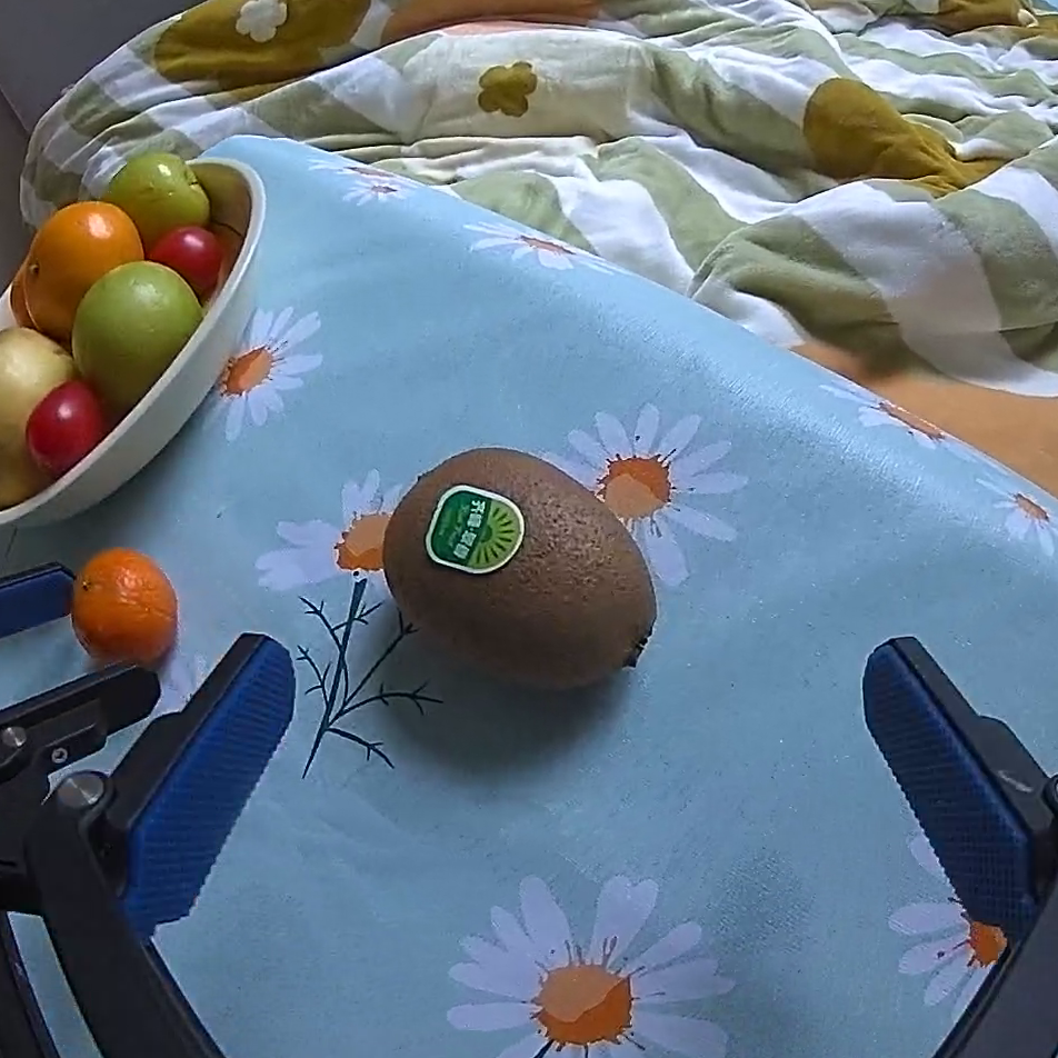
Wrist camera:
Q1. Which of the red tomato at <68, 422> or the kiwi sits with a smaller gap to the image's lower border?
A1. The kiwi.

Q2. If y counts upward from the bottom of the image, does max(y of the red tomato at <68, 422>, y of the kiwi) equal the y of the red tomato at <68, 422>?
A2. Yes.

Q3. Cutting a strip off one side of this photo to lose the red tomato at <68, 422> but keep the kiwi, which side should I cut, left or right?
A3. Left.

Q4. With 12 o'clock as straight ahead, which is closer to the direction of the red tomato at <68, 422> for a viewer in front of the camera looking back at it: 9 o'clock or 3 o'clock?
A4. 3 o'clock.

